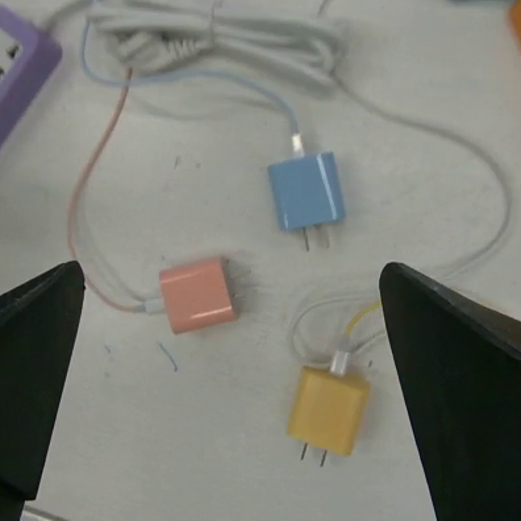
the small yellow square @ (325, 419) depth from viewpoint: 30.7 cm
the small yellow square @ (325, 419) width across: 3.9 cm
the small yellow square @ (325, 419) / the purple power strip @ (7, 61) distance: 31.3 cm
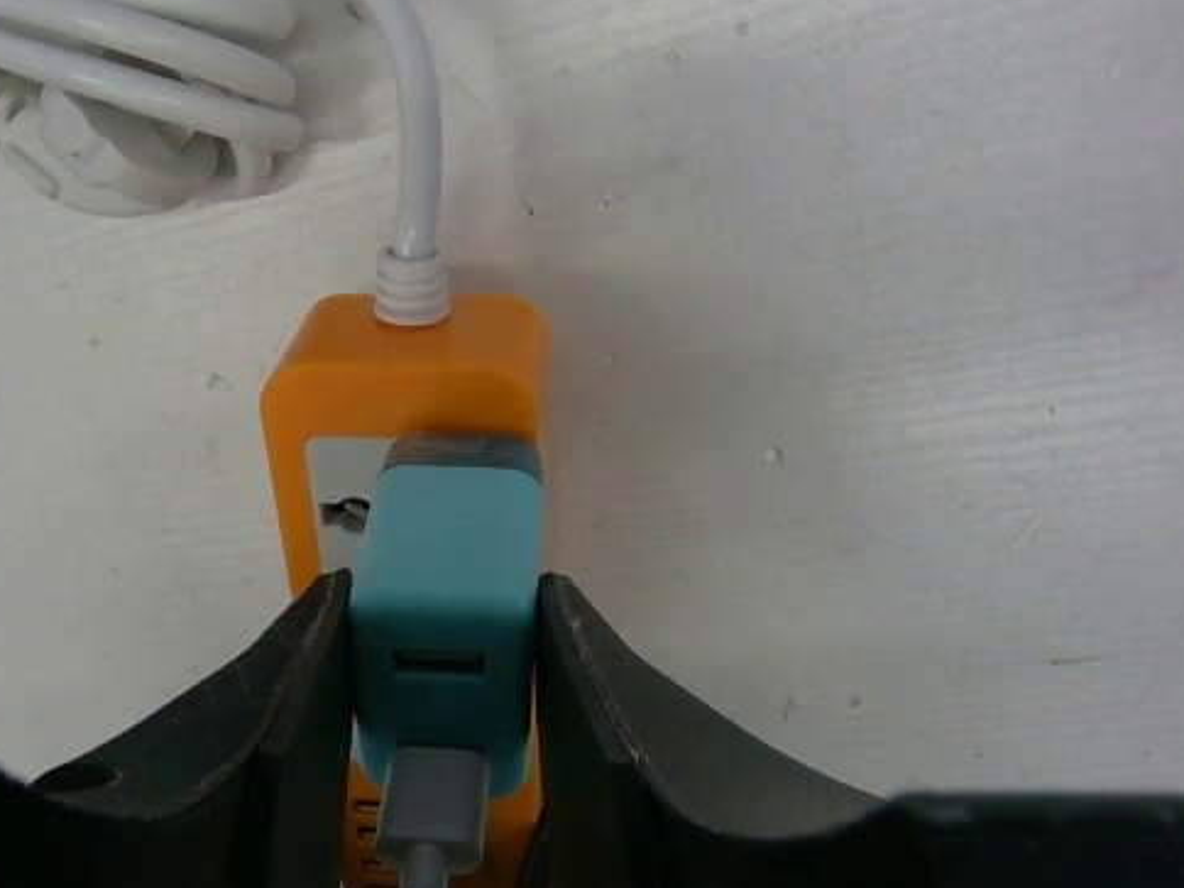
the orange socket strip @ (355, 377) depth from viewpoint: 15.9 cm
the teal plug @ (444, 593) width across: 2.6 cm
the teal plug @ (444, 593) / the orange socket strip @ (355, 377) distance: 4.4 cm
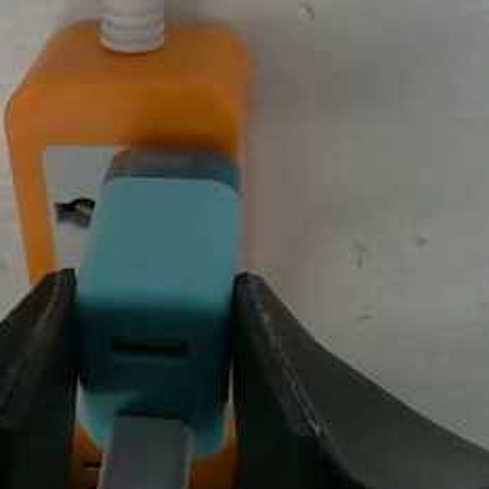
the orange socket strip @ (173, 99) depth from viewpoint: 15.8 cm
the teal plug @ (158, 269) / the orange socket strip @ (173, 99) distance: 3.7 cm
